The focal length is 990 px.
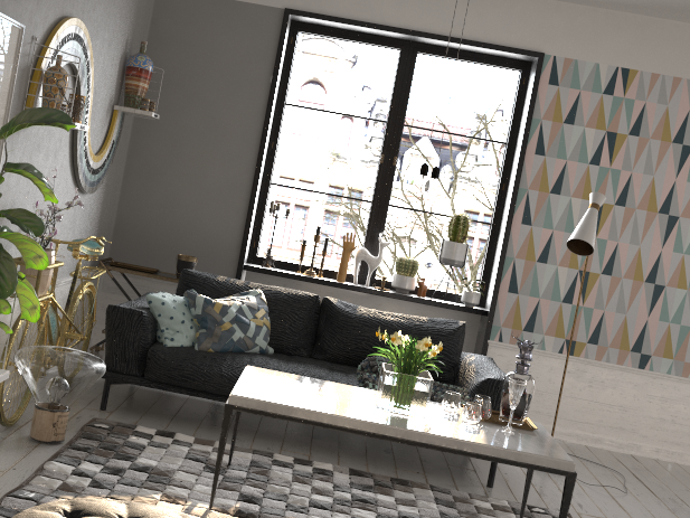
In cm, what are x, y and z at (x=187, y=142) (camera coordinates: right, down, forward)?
(-112, -83, 696)

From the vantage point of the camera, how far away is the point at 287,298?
5950 millimetres

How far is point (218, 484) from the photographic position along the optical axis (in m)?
4.48

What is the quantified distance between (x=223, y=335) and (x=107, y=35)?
1968 millimetres

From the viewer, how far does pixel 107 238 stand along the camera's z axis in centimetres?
693

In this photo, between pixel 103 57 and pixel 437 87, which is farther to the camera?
pixel 437 87

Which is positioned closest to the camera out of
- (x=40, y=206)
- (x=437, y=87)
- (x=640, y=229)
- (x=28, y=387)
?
(x=28, y=387)

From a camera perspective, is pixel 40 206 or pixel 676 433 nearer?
pixel 40 206

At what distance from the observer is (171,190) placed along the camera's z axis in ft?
22.9

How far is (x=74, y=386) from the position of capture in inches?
178

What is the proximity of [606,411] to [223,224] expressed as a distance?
9.79 ft

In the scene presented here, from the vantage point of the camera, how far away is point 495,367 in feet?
18.9

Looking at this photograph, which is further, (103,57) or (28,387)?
(103,57)

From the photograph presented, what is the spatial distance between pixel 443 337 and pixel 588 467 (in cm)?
137

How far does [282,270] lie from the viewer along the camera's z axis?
7.15 metres

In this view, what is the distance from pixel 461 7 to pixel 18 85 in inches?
137

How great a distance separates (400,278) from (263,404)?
122 inches

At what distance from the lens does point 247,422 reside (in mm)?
5790

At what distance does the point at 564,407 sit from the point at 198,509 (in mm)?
3688

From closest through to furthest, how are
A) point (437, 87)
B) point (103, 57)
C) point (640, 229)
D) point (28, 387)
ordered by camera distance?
1. point (28, 387)
2. point (103, 57)
3. point (640, 229)
4. point (437, 87)

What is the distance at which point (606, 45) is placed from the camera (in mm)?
6927

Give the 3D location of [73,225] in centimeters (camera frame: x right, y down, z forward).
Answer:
(-166, -20, 594)

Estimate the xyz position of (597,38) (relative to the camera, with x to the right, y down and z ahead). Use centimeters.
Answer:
(174, -153, 692)
